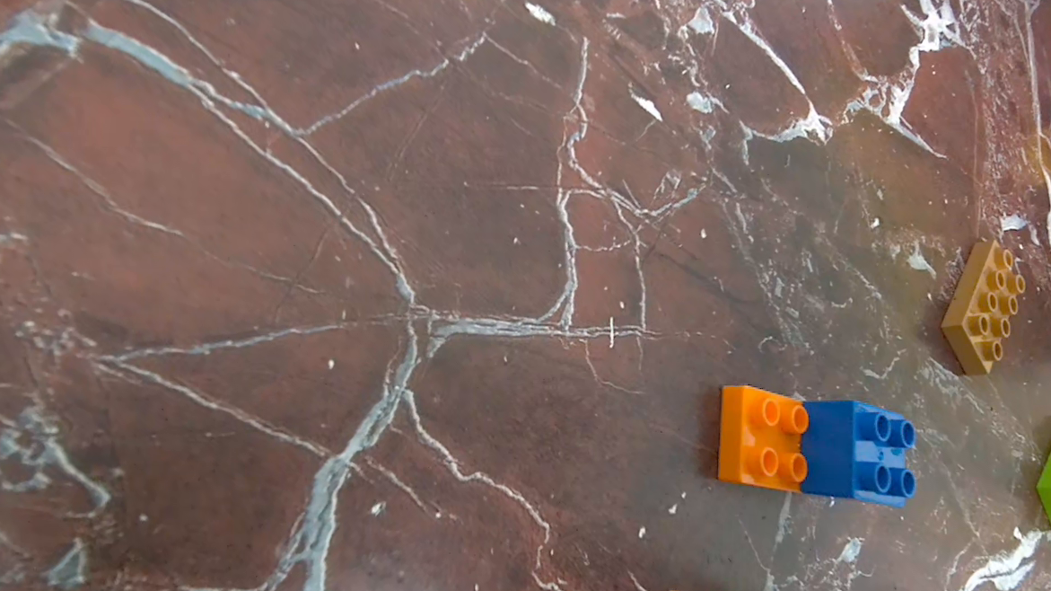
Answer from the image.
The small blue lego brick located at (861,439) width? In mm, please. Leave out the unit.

37

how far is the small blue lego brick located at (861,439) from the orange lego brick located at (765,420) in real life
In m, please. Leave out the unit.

0.035

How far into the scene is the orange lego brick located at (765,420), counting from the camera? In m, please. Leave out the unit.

0.206

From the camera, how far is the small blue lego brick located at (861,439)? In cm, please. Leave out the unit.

20.8

